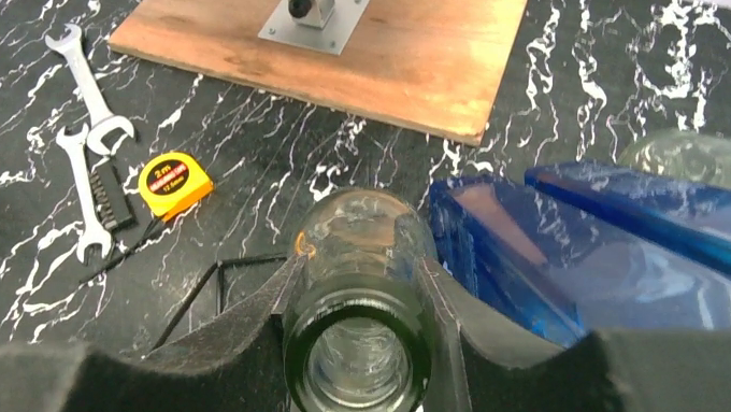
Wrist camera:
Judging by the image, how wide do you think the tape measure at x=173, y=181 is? The tape measure at x=173, y=181: about 5.6 cm.
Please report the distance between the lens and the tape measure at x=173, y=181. Its depth is about 42.3 cm.
